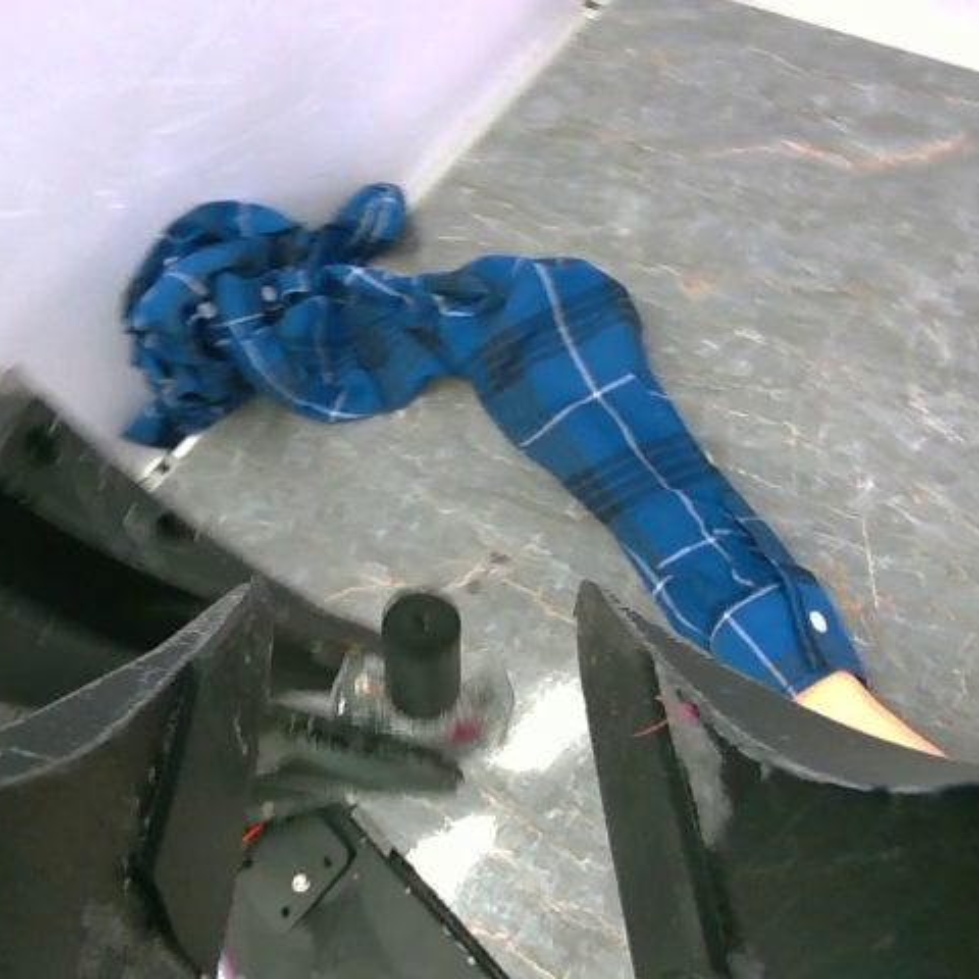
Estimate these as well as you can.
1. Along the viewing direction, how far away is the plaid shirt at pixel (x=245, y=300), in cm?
61
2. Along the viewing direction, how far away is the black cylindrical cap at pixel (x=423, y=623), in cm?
14
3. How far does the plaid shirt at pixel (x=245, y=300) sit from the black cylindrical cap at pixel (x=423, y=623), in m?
0.52
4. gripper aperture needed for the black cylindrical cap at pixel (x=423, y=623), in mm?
14
